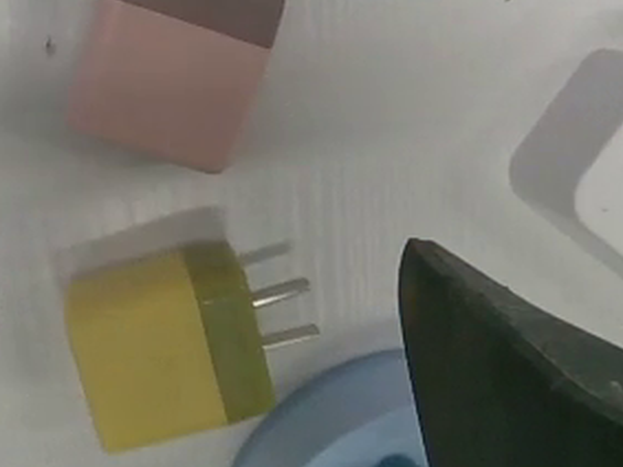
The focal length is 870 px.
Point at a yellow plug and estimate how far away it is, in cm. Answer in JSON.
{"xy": [168, 340], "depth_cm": 20.3}
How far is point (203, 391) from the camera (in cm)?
20.7
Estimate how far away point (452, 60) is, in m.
0.23
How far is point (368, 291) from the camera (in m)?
0.24
